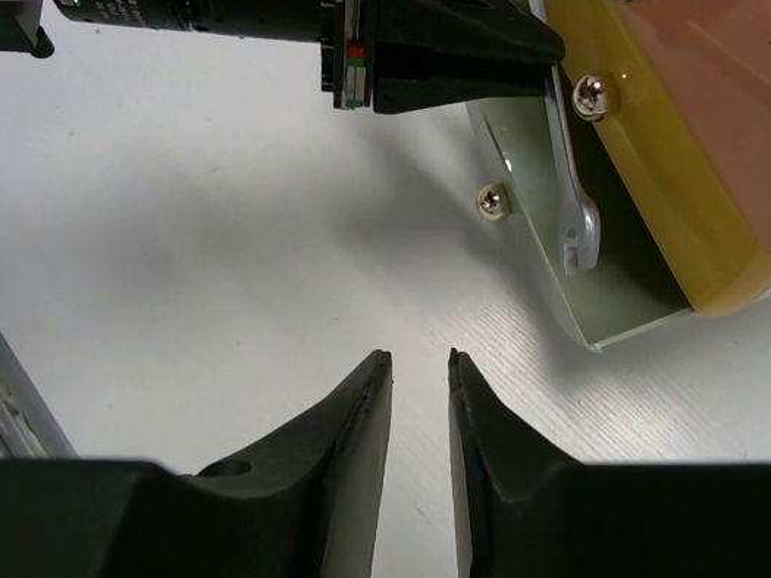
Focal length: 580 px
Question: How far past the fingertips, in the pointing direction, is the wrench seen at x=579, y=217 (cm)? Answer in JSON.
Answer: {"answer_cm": 7.8}

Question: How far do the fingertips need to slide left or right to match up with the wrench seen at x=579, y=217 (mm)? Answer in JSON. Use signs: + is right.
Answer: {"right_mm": 56}

